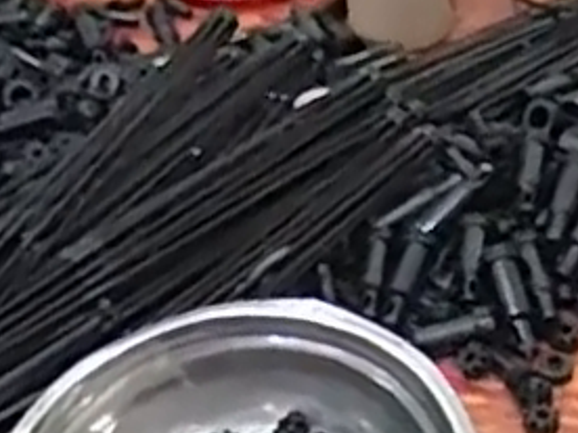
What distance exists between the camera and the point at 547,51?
98.5cm

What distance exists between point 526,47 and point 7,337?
0.491 m

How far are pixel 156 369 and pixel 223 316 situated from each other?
4.3 cm

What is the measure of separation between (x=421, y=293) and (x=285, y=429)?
123 millimetres

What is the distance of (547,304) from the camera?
713 millimetres

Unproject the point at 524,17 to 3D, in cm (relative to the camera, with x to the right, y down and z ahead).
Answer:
(19.5, -16.5, 104.2)

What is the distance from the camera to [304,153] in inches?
31.35

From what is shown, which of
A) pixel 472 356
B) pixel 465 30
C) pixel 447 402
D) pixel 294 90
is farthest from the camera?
pixel 465 30

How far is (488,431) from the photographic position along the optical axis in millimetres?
659

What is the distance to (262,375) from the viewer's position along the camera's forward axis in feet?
2.200

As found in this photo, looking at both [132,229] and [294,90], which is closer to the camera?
[132,229]

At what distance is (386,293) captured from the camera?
738 millimetres

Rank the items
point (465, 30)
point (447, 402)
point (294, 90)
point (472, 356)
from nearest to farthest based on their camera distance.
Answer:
point (447, 402) → point (472, 356) → point (294, 90) → point (465, 30)

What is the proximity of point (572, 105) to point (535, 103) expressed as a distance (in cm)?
2.8

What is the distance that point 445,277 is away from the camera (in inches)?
29.09

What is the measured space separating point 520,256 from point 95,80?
1.225 feet

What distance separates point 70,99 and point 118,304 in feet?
0.836

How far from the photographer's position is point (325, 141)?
2.634 feet

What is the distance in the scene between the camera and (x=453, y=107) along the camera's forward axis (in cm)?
89.6

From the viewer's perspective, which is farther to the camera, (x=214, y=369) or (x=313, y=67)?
(x=313, y=67)

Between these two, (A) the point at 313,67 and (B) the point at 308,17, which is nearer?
(A) the point at 313,67

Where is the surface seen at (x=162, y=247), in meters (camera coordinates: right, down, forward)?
(-0.073, 0.018, 0.743)

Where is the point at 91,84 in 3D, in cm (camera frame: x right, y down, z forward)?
(-14.4, -9.7, 94.7)
